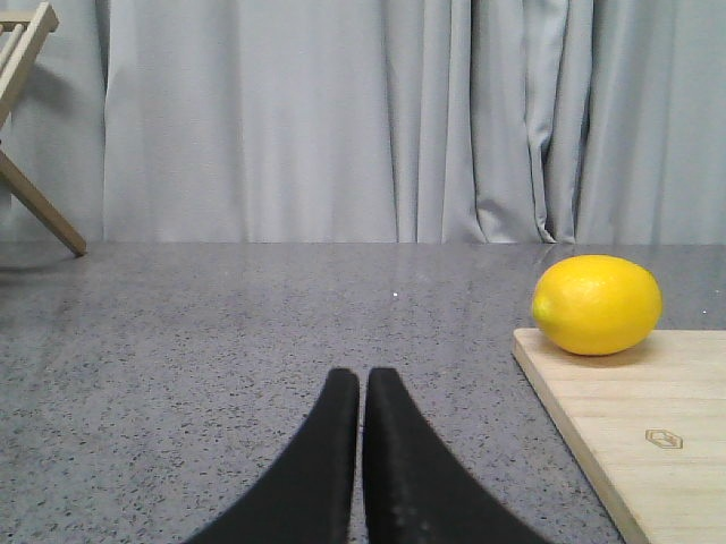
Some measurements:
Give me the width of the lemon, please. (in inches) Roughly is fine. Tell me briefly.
3 inches
